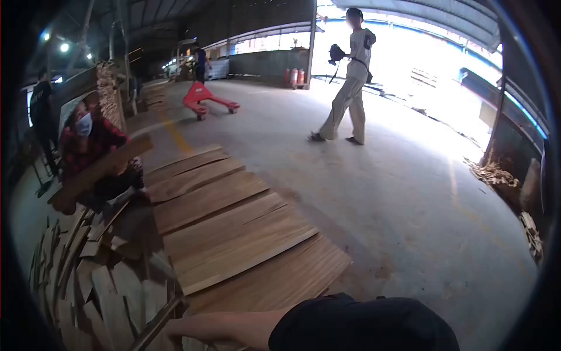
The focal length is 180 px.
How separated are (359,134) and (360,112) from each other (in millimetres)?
272

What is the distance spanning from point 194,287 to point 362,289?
2.204ft

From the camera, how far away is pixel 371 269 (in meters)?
0.715

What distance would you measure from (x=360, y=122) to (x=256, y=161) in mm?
1304

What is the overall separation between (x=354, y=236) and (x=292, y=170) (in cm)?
71.4

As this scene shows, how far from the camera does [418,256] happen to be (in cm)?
73.0

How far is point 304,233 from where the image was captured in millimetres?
608

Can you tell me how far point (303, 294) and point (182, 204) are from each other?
20.98 inches

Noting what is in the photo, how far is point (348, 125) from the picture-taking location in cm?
192.2

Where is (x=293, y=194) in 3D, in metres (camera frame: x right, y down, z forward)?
(0.094, 0.104, 1.196)

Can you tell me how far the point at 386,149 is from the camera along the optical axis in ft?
6.064

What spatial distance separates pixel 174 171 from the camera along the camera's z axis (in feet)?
2.524

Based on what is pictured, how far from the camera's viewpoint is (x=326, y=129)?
6.007 ft

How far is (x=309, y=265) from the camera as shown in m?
0.513

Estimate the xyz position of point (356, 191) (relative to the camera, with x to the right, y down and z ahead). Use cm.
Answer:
(55.0, 8.8, 119.7)

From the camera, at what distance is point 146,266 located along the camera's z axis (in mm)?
596

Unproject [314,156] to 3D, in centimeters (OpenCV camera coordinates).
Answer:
(31.9, -20.4, 161.7)

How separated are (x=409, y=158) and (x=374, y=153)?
1.562ft
